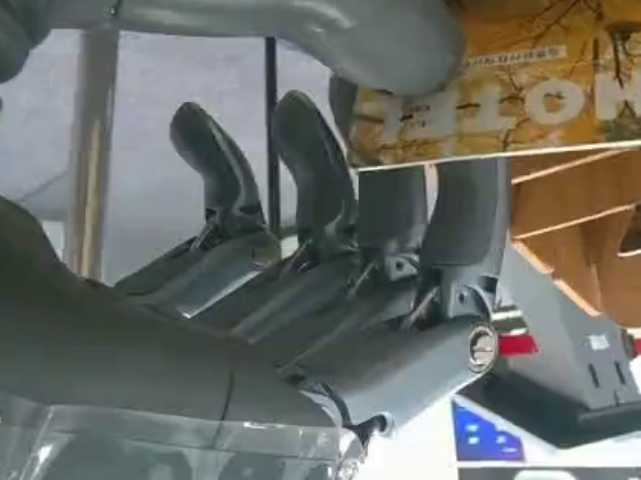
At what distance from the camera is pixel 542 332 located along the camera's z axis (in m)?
1.275

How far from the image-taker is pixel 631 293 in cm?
21.2

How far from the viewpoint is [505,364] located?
134.9 centimetres

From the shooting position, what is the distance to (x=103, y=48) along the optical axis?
1.229 meters

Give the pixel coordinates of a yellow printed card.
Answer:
(531, 63)
